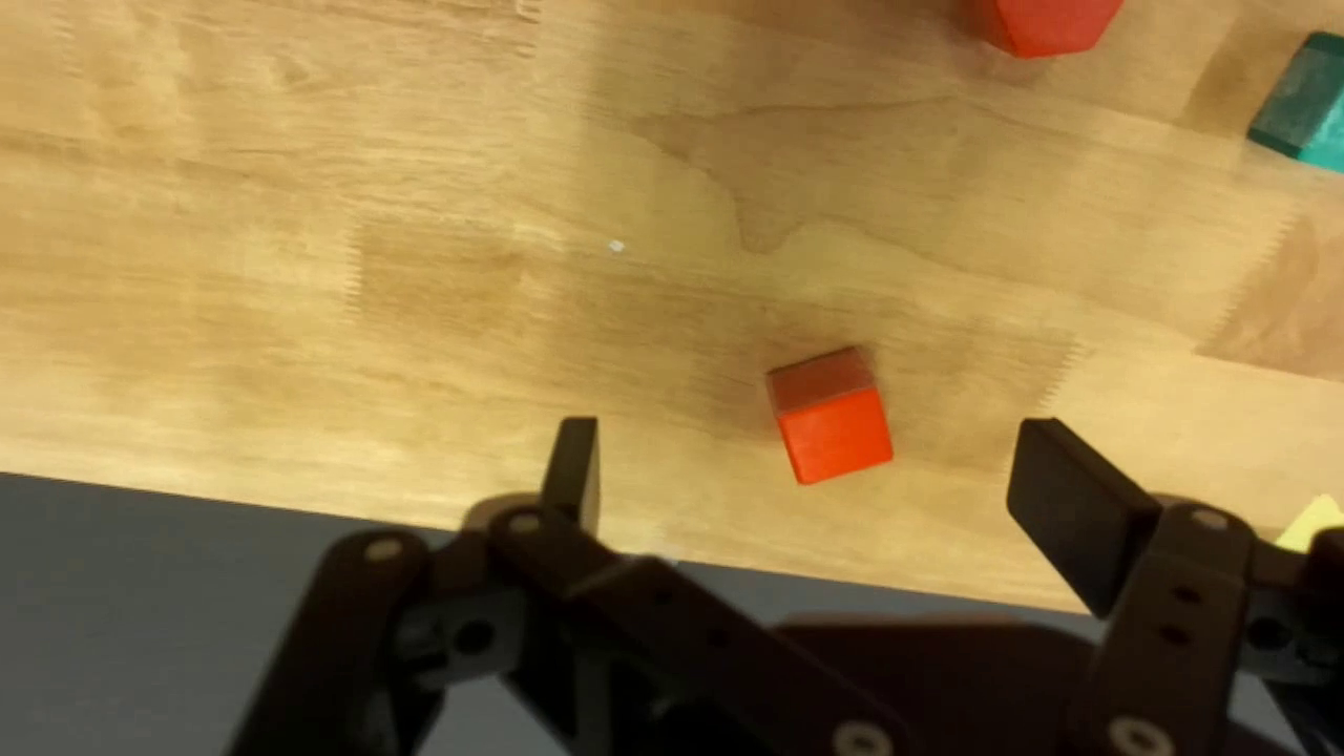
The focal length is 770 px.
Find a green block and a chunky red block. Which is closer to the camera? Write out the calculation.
Green block: pixel (1299, 122), depth ≈ 23.4 cm
Chunky red block: pixel (823, 392), depth ≈ 27.9 cm
Compare the depths: 23.4 < 27.9
Answer: green block
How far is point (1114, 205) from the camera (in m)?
0.265
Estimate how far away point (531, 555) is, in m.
0.106
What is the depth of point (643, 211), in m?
0.260
